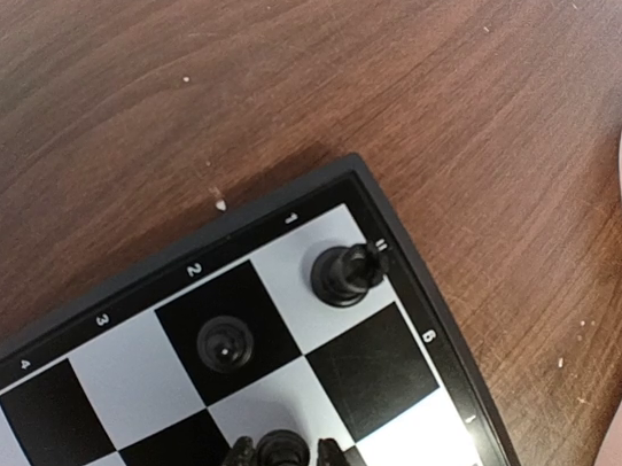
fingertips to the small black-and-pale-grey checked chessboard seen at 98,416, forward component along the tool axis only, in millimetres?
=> 7 mm
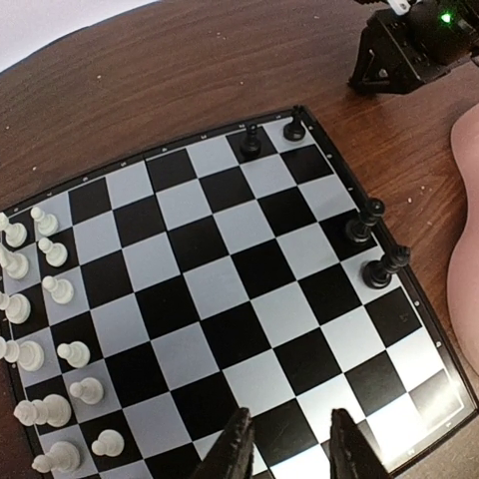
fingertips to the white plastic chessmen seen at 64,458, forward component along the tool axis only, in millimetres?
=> 9 mm
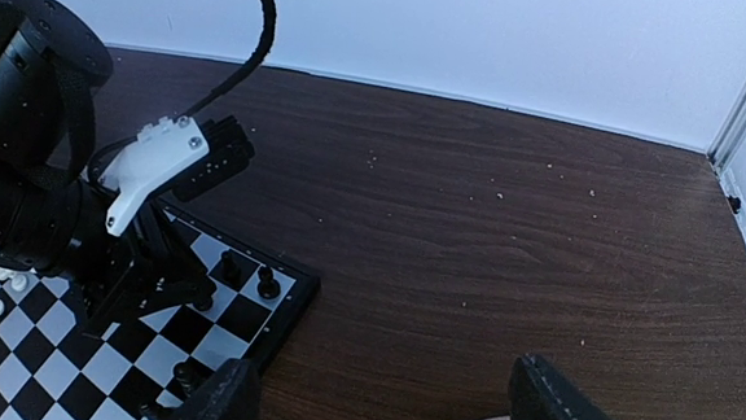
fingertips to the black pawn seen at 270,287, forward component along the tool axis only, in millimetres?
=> 183 mm
